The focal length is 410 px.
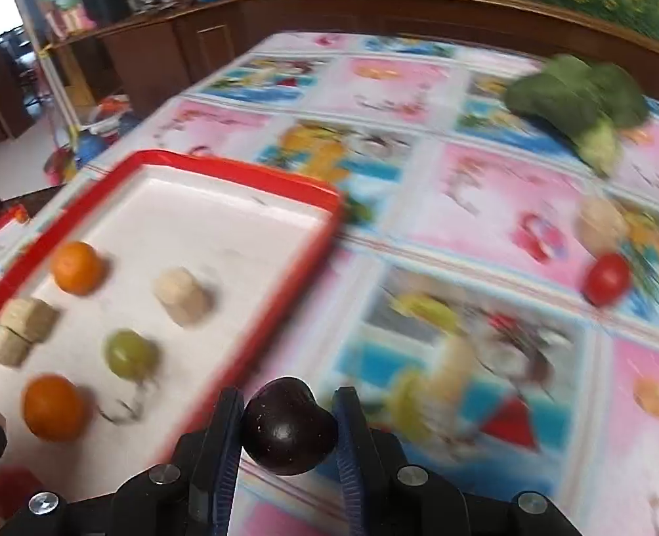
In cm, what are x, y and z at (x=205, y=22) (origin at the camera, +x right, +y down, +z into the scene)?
(-39.9, -85.8, 115.9)

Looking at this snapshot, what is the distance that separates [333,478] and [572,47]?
119.2 centimetres

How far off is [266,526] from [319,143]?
0.936 feet

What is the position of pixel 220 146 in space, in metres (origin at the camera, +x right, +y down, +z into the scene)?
(-0.097, -0.112, 0.347)

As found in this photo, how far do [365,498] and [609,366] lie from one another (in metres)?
0.178

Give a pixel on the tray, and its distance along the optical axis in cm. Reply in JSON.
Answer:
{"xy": [287, 282], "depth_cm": 19.3}

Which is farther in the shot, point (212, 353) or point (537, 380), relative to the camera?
point (212, 353)

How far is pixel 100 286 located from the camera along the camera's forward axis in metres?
0.241

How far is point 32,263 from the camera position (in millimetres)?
242

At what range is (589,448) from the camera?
0.149m

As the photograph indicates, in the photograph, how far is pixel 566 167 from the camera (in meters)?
0.289

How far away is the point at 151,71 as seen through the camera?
130.9 centimetres

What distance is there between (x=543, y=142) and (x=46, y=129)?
3.384 metres

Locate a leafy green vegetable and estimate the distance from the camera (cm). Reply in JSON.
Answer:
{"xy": [582, 102], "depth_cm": 26.7}

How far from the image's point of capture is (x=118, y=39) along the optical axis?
4.003 feet

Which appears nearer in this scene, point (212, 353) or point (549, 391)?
point (549, 391)

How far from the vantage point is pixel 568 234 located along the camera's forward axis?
0.239 m

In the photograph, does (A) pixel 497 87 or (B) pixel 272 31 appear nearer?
(A) pixel 497 87

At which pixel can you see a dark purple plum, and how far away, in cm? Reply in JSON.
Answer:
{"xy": [288, 435], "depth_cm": 10.1}

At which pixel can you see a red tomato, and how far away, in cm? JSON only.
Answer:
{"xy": [606, 279], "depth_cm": 18.4}

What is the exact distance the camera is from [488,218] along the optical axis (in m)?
0.254
